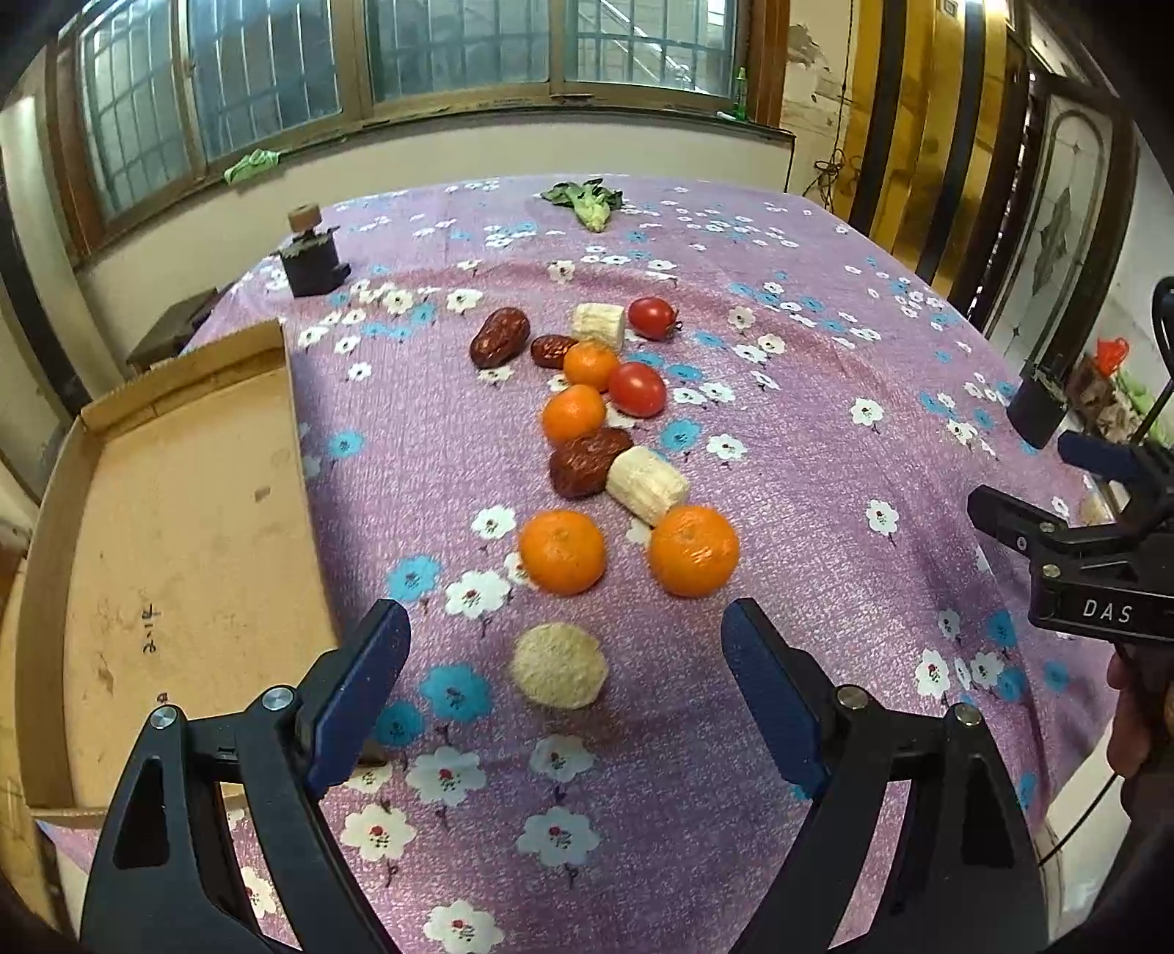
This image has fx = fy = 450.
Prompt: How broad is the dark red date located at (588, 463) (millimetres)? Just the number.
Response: 26

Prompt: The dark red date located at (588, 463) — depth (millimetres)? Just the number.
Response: 195

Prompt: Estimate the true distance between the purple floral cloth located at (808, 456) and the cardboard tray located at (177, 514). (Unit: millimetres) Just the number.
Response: 365

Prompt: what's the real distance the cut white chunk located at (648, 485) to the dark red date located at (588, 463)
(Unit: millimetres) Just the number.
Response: 28

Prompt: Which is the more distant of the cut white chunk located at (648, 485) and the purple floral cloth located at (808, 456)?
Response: purple floral cloth

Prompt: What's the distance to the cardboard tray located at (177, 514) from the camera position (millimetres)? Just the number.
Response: 189

